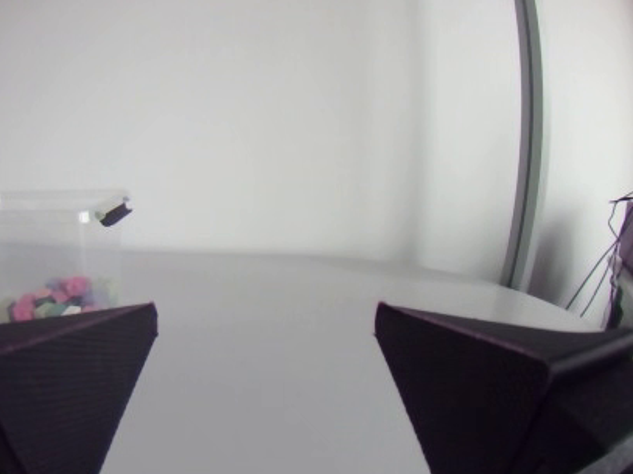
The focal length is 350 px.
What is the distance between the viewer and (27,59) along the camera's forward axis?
586 millimetres

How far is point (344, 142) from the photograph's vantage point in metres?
0.779

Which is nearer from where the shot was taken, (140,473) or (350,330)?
(140,473)

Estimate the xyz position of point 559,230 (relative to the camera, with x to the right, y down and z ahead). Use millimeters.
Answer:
(790, -10, 950)

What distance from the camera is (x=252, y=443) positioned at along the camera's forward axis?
27.1 cm

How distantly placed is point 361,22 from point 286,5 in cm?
17.7

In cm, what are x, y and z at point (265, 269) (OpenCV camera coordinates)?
(-10.2, 6.6, 70.2)

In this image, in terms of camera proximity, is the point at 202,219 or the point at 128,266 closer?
the point at 128,266

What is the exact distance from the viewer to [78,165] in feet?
2.265

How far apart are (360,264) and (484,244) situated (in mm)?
400

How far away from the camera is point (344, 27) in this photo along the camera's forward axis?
0.708 m

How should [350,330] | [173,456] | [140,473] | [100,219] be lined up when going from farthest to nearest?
1. [350,330]
2. [100,219]
3. [173,456]
4. [140,473]

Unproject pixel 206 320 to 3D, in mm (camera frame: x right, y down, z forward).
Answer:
(-155, 122, 480)

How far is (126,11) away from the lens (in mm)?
612

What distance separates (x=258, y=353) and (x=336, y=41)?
669 mm

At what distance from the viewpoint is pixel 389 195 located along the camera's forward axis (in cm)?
82.8

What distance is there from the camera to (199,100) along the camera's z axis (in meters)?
0.703

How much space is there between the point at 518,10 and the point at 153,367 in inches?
35.27

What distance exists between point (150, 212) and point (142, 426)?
0.586 m

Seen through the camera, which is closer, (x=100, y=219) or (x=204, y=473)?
(x=204, y=473)

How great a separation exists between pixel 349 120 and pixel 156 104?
0.437 m

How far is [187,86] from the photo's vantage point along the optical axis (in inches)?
27.18

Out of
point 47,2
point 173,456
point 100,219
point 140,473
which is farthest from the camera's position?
point 47,2
